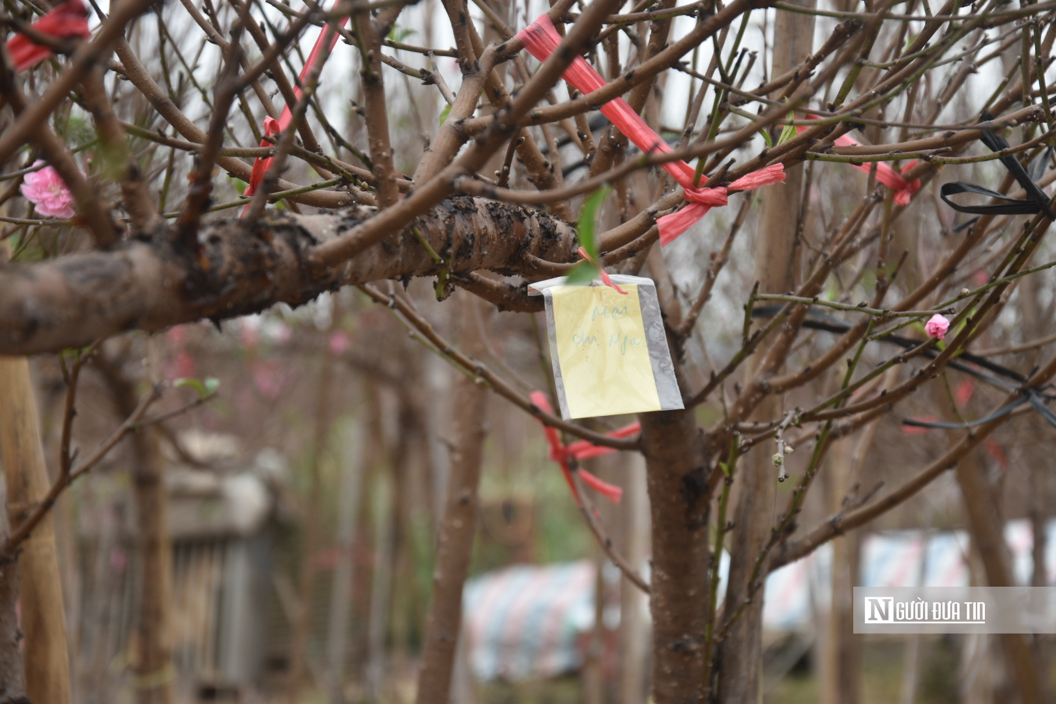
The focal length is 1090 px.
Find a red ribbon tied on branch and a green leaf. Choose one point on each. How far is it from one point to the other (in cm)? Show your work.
Red ribbon tied on branch: at (645, 137), depth ≈ 75.6 cm
Green leaf: at (590, 218), depth ≈ 54.4 cm
Difference in the image plane ≈ 9.6 cm
Depth difference = 75.6 - 54.4 = 21.2 cm
Distance = √(difference in the image plane² + depth difference²) = √(9.6² + 21.2²) = 23.3 cm
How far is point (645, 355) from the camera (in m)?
0.77
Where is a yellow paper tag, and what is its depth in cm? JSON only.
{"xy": [603, 352], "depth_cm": 75.8}
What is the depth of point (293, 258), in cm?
61.0
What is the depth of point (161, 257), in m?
0.56
